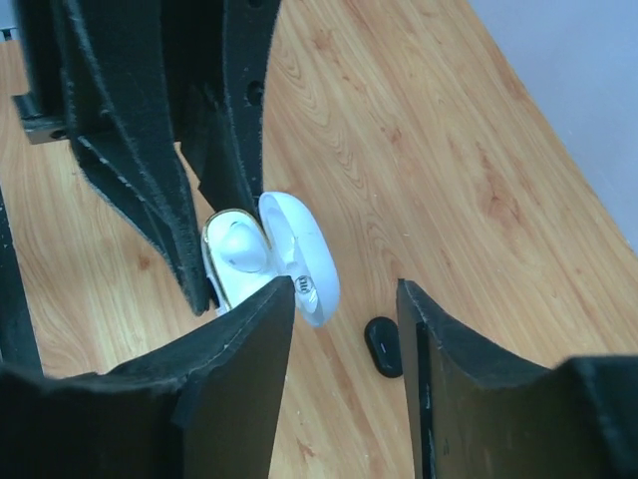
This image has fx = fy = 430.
Question: In this image, is the earbud narrower than 0.04 meters?
A: Yes B: No
Answer: A: Yes

Question: How far does the small rounded charging case lie from the point of view of this shot?
A: 0.08 meters B: 0.15 meters
Answer: B: 0.15 meters

Question: Distance of the earbud from the lens?
A: 0.27 meters B: 0.48 meters C: 0.15 meters
Answer: C: 0.15 meters

